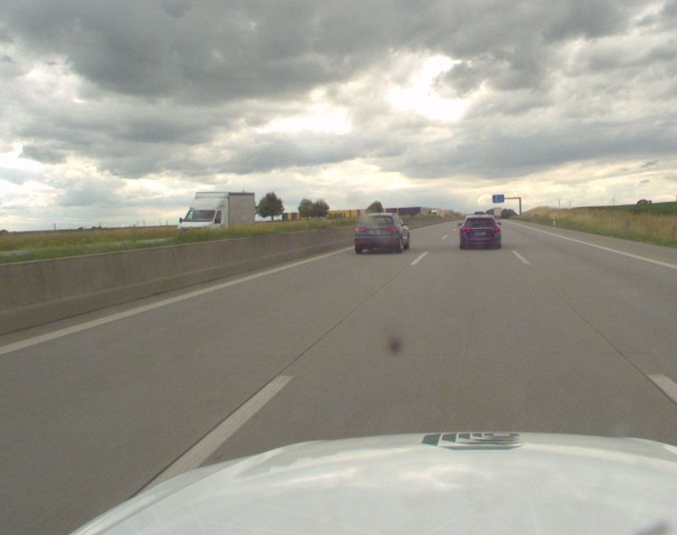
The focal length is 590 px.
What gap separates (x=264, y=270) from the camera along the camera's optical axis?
17.3 m

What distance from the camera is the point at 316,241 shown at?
24.8 metres

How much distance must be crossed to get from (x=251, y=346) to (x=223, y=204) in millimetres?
33658

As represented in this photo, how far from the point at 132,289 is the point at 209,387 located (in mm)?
6882

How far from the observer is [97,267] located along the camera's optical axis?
36.8ft

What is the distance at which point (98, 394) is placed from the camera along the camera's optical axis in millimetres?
5761

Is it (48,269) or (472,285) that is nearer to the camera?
(48,269)

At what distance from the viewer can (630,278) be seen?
12227mm

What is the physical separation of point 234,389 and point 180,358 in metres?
1.56

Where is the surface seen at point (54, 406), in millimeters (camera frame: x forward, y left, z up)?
(5494, 2173, -1070)

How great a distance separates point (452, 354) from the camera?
6.36 meters

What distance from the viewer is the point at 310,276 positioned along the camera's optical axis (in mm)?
15365

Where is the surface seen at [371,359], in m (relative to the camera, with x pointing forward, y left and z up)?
(6.42, -0.41, -0.94)

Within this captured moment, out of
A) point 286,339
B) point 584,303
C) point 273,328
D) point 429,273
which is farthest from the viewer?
point 429,273

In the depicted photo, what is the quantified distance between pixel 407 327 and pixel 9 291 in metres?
5.47

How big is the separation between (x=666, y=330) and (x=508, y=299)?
3.31 meters

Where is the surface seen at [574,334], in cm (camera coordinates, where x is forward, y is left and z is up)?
(699, -293, -84)

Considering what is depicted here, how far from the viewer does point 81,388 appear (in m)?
6.06

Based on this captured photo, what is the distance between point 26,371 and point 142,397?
6.30 feet

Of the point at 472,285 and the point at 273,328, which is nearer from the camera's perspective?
the point at 273,328

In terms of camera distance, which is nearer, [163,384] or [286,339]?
[163,384]

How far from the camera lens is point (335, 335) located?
303 inches

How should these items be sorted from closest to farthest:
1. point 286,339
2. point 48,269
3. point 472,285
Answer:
point 286,339 → point 48,269 → point 472,285
